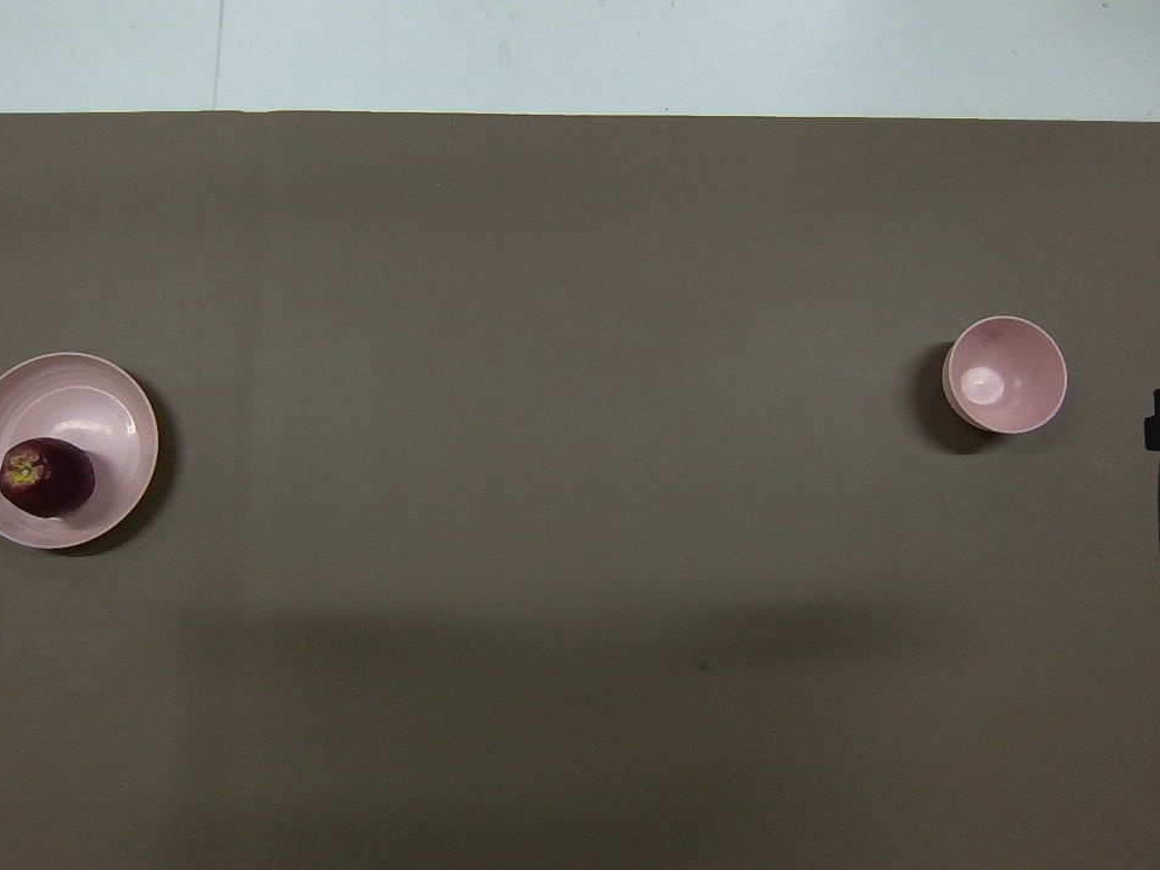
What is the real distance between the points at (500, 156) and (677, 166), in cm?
19.8
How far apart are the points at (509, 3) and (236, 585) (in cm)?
72.1
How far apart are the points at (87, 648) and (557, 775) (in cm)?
49.2
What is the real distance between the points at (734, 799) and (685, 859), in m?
0.076
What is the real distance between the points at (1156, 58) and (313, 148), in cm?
96.6
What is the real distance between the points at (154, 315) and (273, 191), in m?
0.188
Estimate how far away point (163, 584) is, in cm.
84.9
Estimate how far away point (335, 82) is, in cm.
93.3
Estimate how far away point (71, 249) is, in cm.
89.9
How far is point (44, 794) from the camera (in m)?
0.816
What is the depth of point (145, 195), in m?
0.914
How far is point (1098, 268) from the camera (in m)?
0.913
